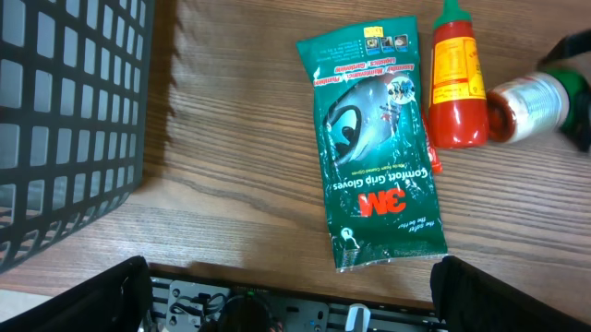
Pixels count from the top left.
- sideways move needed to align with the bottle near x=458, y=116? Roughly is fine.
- Right: 18 centimetres
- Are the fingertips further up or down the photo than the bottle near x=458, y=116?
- Down
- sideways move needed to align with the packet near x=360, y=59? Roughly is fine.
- Right: 7 centimetres
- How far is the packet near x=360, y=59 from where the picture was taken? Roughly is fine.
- 34 centimetres
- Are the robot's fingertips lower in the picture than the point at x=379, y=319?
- No
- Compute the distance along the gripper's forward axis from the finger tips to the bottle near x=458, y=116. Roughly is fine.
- 25 centimetres
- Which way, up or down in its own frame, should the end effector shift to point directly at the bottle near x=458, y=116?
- Down
